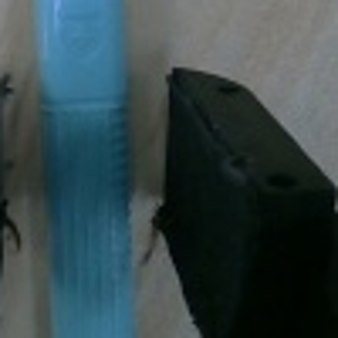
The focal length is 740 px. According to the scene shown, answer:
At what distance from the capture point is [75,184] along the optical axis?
0.099 meters

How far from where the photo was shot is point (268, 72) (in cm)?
11.8

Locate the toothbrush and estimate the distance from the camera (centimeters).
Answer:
(86, 180), 10.2 centimeters

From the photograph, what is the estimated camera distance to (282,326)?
0.079 metres

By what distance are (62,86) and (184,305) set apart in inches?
1.68

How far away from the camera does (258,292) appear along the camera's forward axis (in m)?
0.077

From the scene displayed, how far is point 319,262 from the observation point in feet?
0.252

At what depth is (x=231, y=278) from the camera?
0.079 m

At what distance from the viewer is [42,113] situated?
0.359 ft

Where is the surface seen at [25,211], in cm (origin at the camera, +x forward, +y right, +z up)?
(11.5, -2.3, -0.7)

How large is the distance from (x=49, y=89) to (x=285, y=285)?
4.8cm

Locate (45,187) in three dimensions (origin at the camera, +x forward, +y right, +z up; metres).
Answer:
(0.108, -0.018, -0.003)

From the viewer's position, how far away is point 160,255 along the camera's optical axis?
0.376 feet
